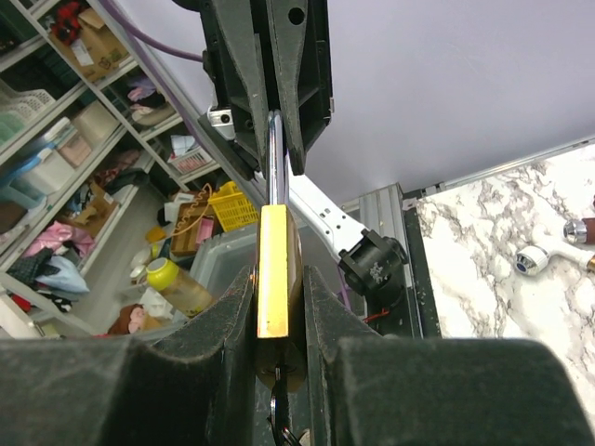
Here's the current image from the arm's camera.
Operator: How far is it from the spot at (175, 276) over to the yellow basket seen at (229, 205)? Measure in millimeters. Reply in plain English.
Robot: The vector from the spot at (175, 276) to the yellow basket seen at (229, 205) has a length of 1277 millimeters.
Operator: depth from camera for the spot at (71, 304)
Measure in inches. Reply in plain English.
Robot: In camera coordinates, the spot at (71, 304) has a depth of 70.5 inches.
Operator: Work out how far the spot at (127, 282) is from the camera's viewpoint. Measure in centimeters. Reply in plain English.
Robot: Relative to the camera, the spot at (127, 282) sits at a depth of 247.1 centimeters.
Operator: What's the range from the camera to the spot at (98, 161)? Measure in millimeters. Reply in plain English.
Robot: Measured from the camera, the spot at (98, 161) is 2212 millimeters away.
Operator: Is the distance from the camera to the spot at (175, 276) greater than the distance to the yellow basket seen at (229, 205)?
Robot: no
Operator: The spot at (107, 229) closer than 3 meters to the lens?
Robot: yes
